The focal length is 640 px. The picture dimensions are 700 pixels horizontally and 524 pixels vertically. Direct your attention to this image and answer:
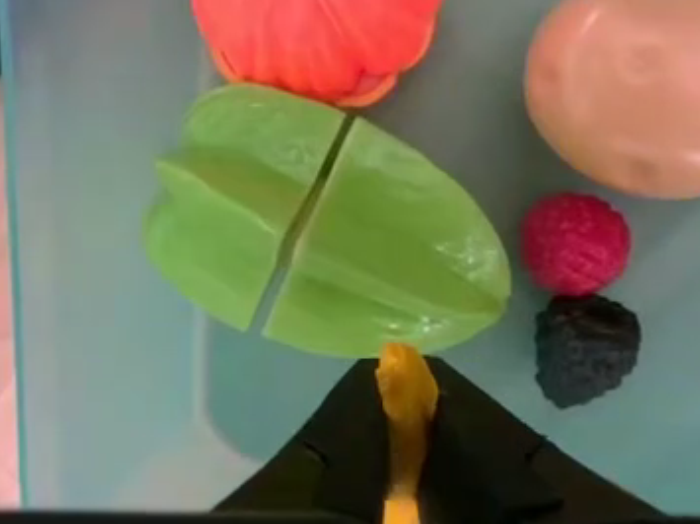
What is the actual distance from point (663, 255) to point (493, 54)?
0.059m

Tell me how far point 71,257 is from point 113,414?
4.4cm

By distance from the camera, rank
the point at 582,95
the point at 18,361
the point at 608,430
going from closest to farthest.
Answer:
the point at 582,95 → the point at 608,430 → the point at 18,361

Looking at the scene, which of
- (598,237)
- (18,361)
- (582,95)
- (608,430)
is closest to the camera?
(582,95)

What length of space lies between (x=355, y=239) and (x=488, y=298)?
0.030 m

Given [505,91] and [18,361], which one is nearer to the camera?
[505,91]

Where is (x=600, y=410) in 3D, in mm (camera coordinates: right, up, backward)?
(60, -36, -154)

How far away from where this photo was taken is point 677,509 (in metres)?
0.156

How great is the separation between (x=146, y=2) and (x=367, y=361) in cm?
10.2

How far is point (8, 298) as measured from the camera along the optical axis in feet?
0.571

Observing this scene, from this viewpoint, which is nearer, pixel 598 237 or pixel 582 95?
pixel 582 95

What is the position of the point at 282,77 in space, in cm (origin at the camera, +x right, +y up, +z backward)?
(-1.3, 3.4, -11.9)

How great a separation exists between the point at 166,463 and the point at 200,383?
0.086 feet

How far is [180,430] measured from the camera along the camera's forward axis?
0.169 meters

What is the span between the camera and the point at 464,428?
77mm

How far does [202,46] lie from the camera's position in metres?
0.149

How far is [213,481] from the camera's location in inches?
6.69

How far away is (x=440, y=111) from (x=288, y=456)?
0.099 meters

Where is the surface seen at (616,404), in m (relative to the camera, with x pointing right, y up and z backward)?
(0.064, -0.034, -0.153)

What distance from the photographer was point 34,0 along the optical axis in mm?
153

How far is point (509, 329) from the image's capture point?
153 mm

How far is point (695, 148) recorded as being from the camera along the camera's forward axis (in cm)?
10.8

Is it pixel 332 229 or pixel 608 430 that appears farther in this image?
pixel 608 430
